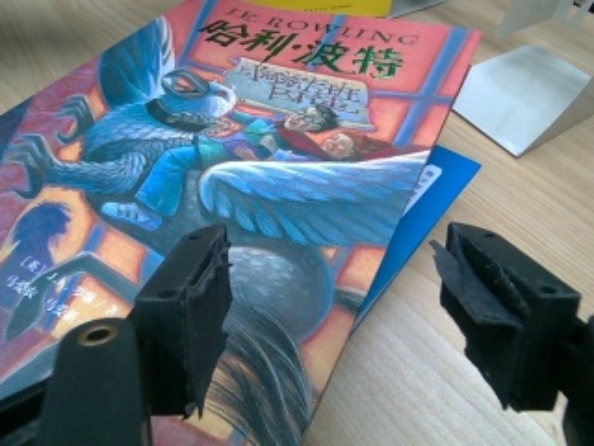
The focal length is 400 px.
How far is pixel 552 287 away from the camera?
68 mm

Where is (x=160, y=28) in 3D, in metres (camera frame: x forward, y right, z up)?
(0.221, -0.075, 0.106)

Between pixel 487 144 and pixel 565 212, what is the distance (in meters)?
0.06

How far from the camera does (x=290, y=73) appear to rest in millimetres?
194

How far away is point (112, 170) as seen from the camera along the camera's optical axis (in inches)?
6.09

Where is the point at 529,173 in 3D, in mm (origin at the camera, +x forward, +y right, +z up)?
(241, 141, 30)

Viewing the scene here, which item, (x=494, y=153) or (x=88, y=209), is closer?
(x=88, y=209)

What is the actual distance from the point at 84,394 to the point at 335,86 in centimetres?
16.3

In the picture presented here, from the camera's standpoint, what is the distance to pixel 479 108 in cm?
27.5

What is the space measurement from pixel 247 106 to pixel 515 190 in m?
0.16

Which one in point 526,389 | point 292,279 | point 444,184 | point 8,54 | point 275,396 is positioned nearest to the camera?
point 526,389

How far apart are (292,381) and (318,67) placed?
0.15 m

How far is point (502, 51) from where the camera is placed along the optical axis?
33.0cm

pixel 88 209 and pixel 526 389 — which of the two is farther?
pixel 88 209

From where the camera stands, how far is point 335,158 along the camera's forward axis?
0.517ft

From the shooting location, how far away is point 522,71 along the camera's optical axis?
1.012ft

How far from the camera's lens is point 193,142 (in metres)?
0.17

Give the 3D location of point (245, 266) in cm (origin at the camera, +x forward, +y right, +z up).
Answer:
(13.1, -1.6, -1.4)

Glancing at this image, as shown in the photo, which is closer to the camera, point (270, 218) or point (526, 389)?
point (526, 389)

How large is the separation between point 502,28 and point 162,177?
283 mm

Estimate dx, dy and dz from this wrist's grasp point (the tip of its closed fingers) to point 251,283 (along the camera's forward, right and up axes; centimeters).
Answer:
(1.5, -2.5, -1.2)

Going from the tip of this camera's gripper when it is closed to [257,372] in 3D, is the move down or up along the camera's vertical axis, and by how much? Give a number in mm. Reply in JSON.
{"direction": "down", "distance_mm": 34}

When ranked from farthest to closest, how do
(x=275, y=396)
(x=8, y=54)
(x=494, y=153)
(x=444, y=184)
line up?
(x=8, y=54) → (x=494, y=153) → (x=444, y=184) → (x=275, y=396)

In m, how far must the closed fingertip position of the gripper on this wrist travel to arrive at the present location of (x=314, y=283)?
0.02

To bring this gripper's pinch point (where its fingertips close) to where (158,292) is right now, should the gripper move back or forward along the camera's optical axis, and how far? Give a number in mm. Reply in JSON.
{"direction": "back", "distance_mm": 44}

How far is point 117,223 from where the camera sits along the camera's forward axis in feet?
0.46

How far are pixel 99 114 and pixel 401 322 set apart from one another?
6.27 inches
